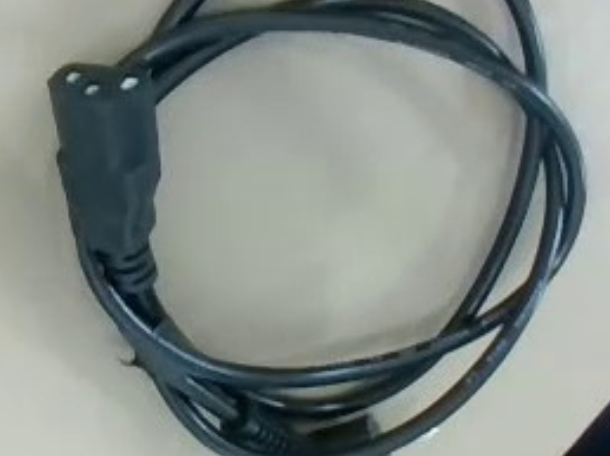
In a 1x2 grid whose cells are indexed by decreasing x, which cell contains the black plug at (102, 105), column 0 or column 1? column 1
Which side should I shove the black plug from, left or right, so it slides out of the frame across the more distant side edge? left
